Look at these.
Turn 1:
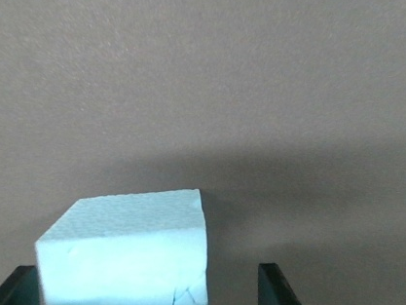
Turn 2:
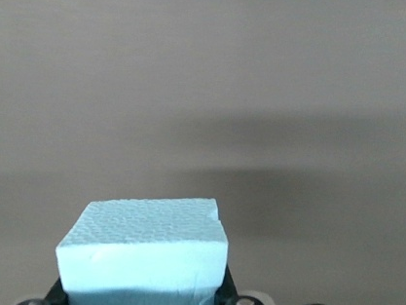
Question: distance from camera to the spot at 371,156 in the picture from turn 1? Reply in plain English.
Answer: The spot at 371,156 in the picture from turn 1 sits about 7.4 in away.

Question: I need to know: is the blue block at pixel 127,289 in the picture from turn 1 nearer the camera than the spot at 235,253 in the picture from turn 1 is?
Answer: Yes

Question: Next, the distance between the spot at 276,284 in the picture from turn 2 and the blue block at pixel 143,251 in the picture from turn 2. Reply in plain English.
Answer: About 12.0 in apart.

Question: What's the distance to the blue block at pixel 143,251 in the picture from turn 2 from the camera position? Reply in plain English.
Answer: Somewhere near 5.0 in.

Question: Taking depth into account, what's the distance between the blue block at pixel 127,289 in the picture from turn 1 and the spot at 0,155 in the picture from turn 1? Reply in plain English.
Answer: Roughly 4.1 in in a straight line.

